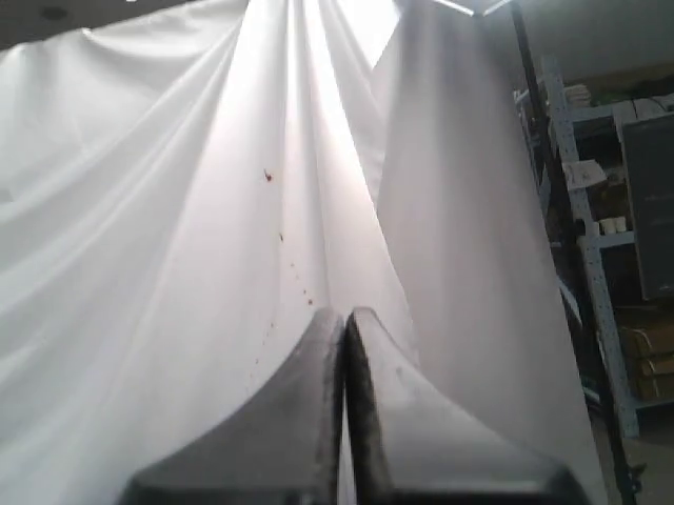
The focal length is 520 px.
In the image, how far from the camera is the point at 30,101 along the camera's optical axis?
0.830m

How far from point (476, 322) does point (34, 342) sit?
0.746m

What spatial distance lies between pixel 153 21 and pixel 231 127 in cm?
21.1

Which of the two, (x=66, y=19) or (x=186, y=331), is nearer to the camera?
(x=186, y=331)

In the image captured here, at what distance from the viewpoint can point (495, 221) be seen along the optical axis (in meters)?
0.965

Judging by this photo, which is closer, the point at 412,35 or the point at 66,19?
the point at 412,35

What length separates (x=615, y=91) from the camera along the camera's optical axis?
2.298m

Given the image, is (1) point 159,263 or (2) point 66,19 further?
(2) point 66,19

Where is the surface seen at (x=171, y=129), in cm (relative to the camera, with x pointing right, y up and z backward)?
(-28.1, 17.1, -88.0)

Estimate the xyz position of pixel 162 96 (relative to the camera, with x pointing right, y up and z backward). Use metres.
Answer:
(-0.287, 0.222, -0.857)

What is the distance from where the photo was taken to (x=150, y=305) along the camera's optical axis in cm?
86.9

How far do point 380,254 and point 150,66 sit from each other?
49.1 cm

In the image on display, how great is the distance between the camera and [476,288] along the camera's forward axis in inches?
36.69

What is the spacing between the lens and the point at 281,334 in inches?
34.83

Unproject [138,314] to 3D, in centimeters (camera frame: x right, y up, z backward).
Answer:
(-33.5, -14.0, -87.9)

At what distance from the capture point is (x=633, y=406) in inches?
110.37

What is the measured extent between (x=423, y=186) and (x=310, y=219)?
214 mm

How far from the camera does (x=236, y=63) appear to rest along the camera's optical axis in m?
0.852

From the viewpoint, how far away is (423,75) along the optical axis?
2.996 ft

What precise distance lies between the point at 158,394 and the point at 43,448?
0.214 metres

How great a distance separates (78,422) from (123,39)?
0.636 metres
